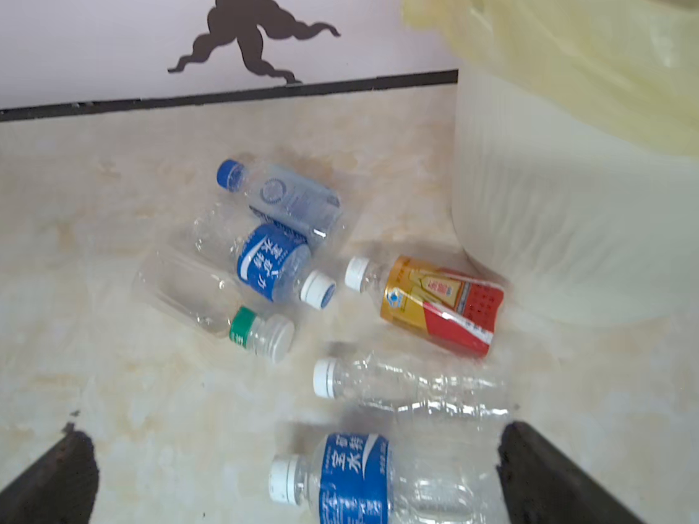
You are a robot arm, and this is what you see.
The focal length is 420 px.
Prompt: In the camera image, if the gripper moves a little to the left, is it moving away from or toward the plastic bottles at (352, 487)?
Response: away from

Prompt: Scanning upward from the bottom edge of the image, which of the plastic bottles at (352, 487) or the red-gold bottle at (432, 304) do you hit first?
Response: the plastic bottles

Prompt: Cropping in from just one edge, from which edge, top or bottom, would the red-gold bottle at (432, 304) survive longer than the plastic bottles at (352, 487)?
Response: bottom

